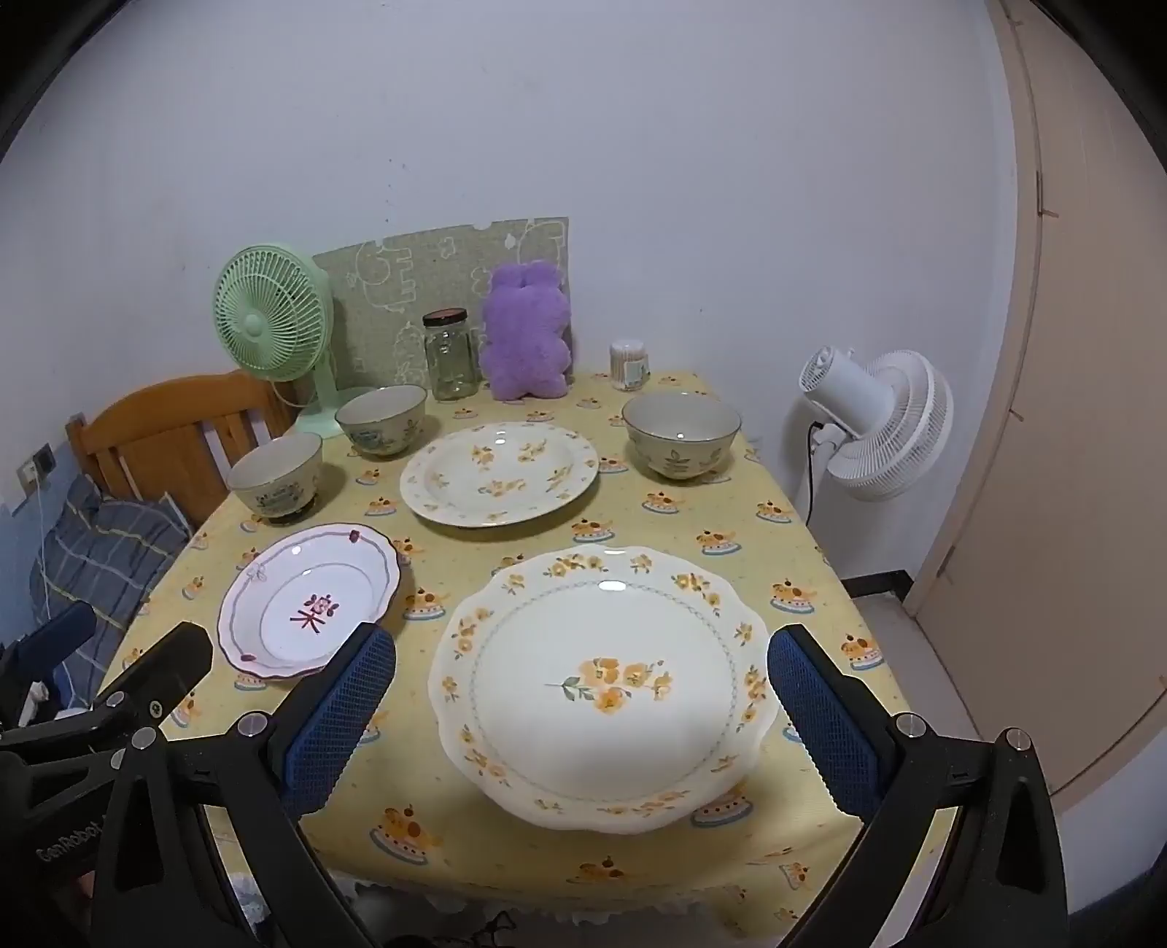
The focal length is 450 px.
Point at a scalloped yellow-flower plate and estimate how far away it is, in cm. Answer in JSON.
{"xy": [500, 472], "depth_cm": 49.6}
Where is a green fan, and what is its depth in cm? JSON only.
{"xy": [273, 297], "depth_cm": 44.4}
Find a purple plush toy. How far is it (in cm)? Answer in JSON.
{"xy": [524, 308], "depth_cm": 62.3}
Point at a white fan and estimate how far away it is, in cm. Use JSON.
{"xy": [889, 406], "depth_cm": 60.2}
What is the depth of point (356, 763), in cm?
22.4
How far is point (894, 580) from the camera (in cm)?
118.3
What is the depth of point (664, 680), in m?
0.27
